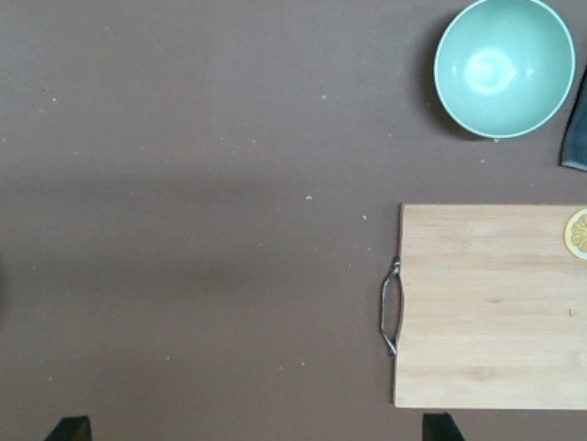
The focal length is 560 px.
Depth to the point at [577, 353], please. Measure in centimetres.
62.4
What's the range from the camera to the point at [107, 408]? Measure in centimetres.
66.6
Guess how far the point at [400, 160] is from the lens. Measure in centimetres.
60.1
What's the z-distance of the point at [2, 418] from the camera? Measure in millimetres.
673
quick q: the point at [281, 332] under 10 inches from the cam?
nope
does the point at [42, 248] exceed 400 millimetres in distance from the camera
yep
